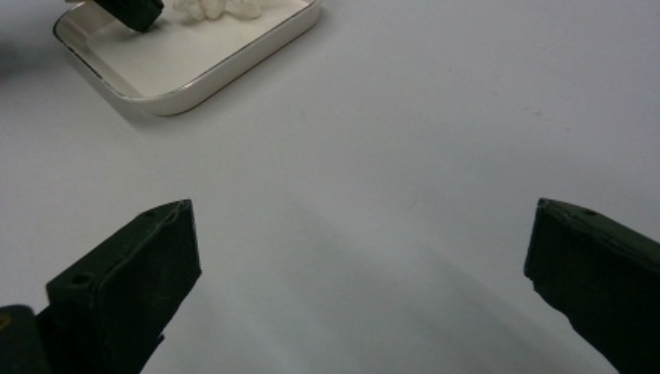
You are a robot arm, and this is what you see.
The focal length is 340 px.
> Tell which is farther away: the point at column 201, row 223 or the point at column 125, row 337. Answer in JSON.
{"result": "point at column 201, row 223"}
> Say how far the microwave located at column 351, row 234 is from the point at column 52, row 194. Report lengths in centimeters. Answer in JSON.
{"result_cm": null}
> Give the pixel coordinates of the tray. Answer in JSON.
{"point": [234, 66]}
> Range to the point at column 203, row 306? Report lengths in centimeters. Answer in JSON.
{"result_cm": 12.6}
